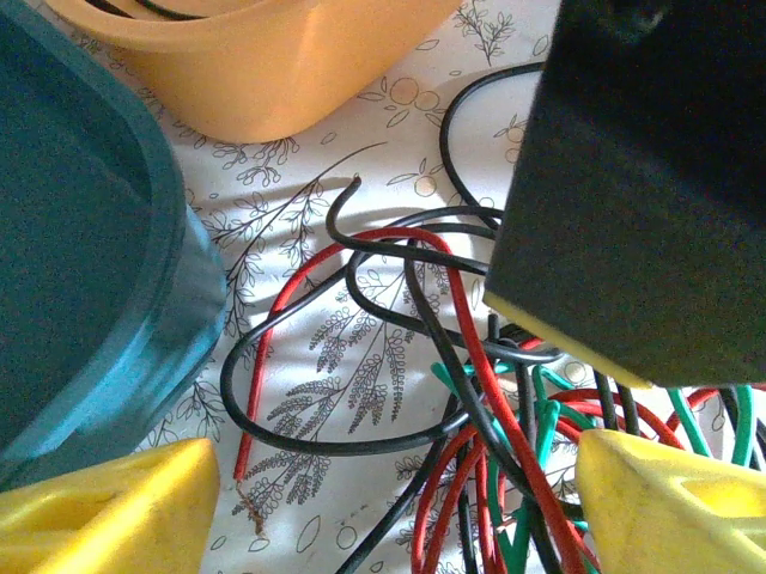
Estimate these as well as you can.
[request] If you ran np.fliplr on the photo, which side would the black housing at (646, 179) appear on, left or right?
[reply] Left
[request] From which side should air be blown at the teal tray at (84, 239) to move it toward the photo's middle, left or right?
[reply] Left
